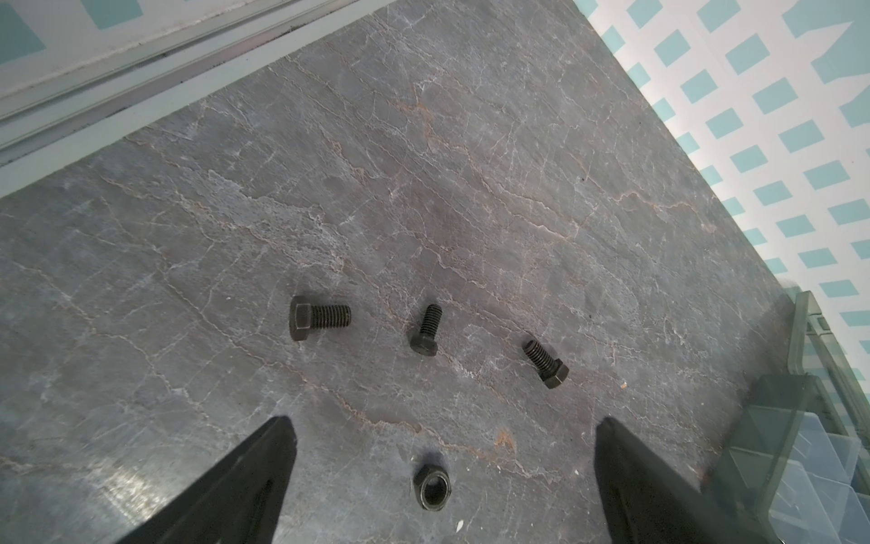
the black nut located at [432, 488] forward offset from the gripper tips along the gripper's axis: 5.4 centimetres
